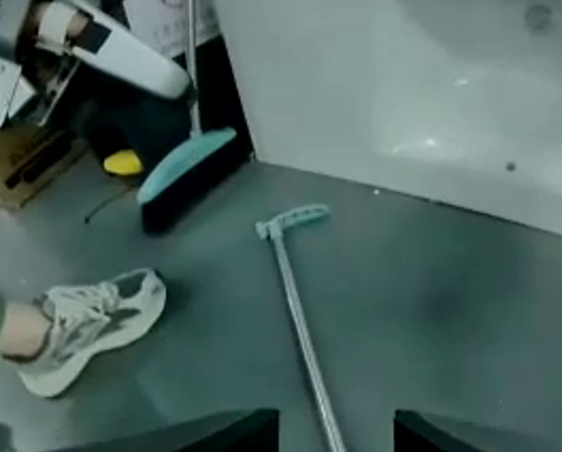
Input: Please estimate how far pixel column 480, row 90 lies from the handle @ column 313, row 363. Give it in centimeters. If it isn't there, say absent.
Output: 42.9 cm
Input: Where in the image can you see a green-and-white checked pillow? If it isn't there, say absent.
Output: absent
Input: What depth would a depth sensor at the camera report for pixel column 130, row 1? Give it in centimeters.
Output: 46.3 cm
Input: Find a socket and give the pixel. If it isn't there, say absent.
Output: absent
